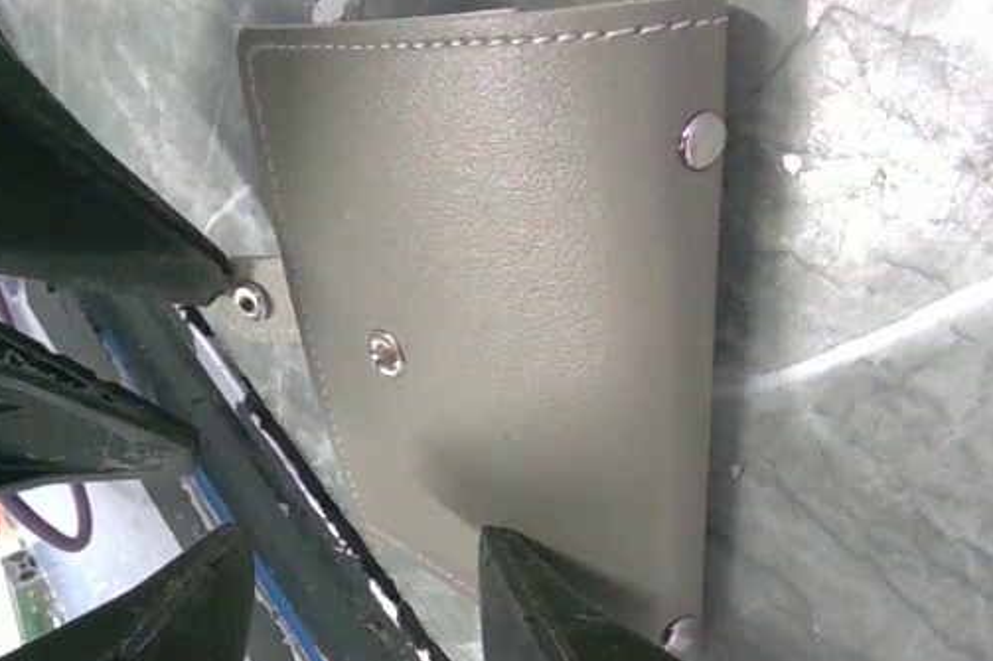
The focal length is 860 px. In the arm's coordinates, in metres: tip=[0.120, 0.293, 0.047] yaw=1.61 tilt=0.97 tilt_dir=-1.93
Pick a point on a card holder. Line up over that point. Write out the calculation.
Card holder: at (512, 304)
Where the gripper would land: (437, 510)
Gap right in the picture ≈ 0.018 m
Gap up in the picture ≈ 0.047 m
Picture right, in the arm's axes = (cos(yaw), sin(yaw)) = (cos(1.61), sin(1.61)) = (-0.039, 0.999)
Picture up, in the arm's axes = (-sin(yaw), cos(yaw)) = (-0.999, -0.039)
Move = gap right × picture right + gap up × picture up = 0.018 × (-0.039, 0.999) + 0.047 × (-0.999, -0.039) = (-0.048, 0.016) m
Goal = tip + move = (0.120, 0.293) + (-0.048, 0.016) = (0.072, 0.309) m
Distance to move = √((-0.048)² + 0.016²) = 0.051 m
Lined up to begin with (within 0.02 m)? 0.051 ≥ 0.02, so no
